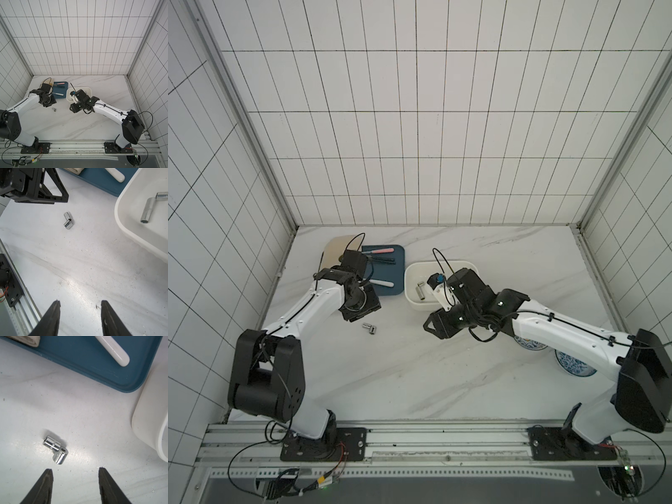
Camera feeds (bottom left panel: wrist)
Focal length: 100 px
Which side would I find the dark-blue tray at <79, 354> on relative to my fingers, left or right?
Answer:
Hmm, right.
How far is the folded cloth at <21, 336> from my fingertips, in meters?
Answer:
Something like 0.142 meters.
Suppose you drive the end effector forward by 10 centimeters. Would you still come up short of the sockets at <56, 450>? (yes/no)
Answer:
No
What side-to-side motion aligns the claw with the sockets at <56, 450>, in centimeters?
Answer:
That's 2.4 centimeters to the left.
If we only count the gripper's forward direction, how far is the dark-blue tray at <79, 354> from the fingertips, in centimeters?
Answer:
9.9 centimeters.
